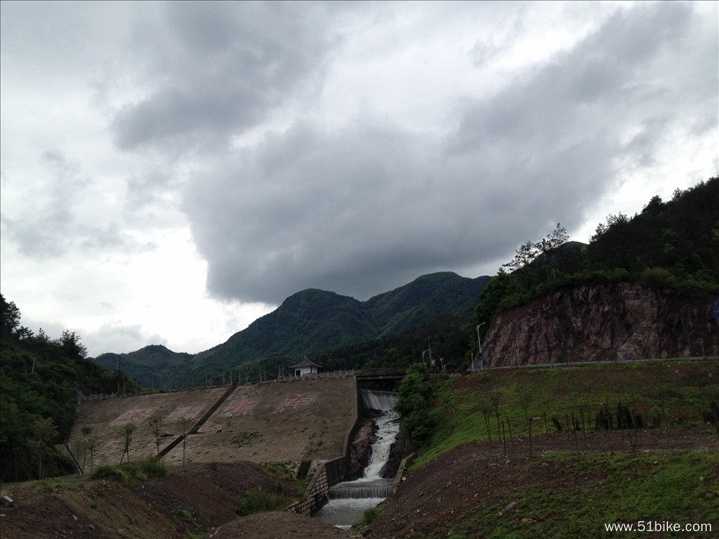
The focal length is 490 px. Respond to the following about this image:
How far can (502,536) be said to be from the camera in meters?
13.5

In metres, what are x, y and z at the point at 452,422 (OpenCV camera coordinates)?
(7.38, 12.12, 39.16)

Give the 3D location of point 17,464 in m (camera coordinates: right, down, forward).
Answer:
(-30.47, 17.40, 44.00)

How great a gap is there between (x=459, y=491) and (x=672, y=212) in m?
75.9

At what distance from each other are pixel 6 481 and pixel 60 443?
17.0m

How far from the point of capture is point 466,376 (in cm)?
4834

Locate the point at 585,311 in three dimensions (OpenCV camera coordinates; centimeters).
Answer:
(2610, 486, 5700)

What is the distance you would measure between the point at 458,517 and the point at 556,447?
9.38 meters

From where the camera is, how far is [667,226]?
7100cm

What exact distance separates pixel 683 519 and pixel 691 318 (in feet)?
151

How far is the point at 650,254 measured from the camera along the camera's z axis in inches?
2329

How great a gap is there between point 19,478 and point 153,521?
99.2ft

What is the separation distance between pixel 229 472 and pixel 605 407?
82.8ft

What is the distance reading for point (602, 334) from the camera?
180 ft

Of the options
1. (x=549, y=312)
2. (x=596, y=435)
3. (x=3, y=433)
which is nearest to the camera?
(x=596, y=435)

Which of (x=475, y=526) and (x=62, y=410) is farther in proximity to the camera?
(x=62, y=410)

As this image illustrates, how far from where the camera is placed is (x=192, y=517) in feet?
80.2

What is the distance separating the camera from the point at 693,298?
49438mm

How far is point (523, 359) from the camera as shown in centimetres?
5947

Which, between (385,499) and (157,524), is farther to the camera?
(385,499)

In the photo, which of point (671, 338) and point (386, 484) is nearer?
point (386, 484)

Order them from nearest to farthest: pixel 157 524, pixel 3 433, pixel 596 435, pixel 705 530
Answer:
pixel 705 530, pixel 157 524, pixel 596 435, pixel 3 433

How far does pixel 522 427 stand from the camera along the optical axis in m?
31.9
